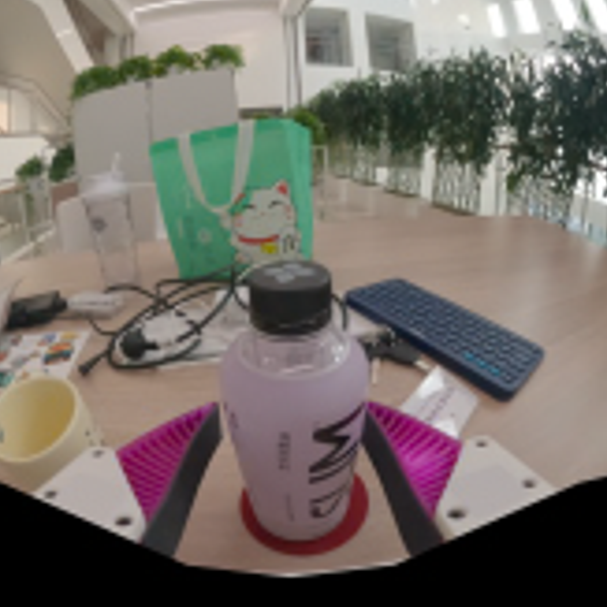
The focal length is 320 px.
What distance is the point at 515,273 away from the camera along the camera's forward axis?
57.2 centimetres

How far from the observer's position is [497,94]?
1773 mm

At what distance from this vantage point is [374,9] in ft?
14.331

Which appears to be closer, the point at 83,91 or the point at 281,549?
the point at 281,549

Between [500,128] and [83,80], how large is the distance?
3642 mm

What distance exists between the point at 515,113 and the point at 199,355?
258.3cm

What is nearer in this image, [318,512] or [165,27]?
[318,512]

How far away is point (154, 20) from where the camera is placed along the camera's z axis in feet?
15.928

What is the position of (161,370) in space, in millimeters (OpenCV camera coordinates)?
(-157, 77, 336)

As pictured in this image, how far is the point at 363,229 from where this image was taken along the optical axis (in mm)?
879

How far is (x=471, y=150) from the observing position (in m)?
2.192

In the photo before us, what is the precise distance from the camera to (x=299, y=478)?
12.5cm

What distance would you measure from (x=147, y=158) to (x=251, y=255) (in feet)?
8.386

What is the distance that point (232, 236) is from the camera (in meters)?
0.510

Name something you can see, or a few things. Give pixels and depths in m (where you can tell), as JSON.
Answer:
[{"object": "pale yellow cup", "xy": [35, 418], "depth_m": 0.183}, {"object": "dark keyboard", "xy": [445, 333], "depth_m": 0.369}, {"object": "red coaster", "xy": [303, 545], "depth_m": 0.169}, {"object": "pale table", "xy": [564, 389]}, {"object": "green bag", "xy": [232, 195], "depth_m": 0.480}, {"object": "white bottle", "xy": [292, 407], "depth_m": 0.105}]

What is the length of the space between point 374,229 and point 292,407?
2.731ft

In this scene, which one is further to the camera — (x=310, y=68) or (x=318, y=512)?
(x=310, y=68)

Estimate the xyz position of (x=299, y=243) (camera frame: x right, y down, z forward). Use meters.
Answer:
(-0.006, -0.099, 0.536)
